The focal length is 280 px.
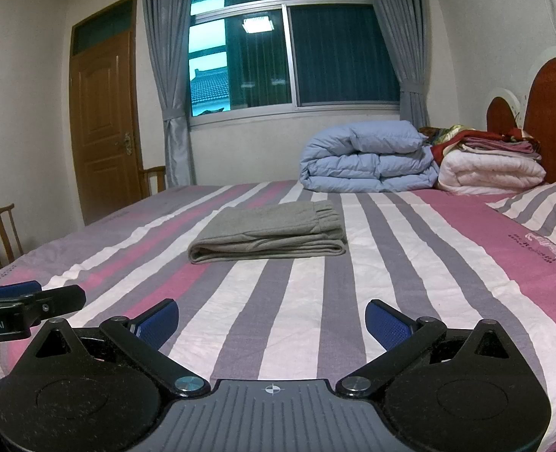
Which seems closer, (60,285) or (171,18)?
(60,285)

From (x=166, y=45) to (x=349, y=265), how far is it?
2.030 metres

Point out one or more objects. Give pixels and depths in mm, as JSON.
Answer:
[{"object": "striped bed", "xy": [406, 275], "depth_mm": 389}]

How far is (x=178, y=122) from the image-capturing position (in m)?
1.826

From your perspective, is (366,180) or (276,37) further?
(276,37)

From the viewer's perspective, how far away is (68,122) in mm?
1938

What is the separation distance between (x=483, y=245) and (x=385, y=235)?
211 millimetres

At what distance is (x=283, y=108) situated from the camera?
1854mm

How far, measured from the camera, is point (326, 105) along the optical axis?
5.941ft

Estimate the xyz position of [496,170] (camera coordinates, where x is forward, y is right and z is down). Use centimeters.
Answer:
(81.7, 81.8, -21.5)

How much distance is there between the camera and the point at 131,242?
2.200ft

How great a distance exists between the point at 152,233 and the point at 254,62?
5.325ft

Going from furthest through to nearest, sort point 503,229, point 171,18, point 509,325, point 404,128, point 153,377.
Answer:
1. point 171,18
2. point 404,128
3. point 503,229
4. point 509,325
5. point 153,377

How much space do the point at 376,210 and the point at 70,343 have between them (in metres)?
0.745

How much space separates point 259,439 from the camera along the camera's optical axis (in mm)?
40

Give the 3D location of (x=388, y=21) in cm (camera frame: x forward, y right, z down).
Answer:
(144.5, 75.3, -139.1)

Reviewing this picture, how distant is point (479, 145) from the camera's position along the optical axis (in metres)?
0.829

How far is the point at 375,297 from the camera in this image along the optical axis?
34.5 cm
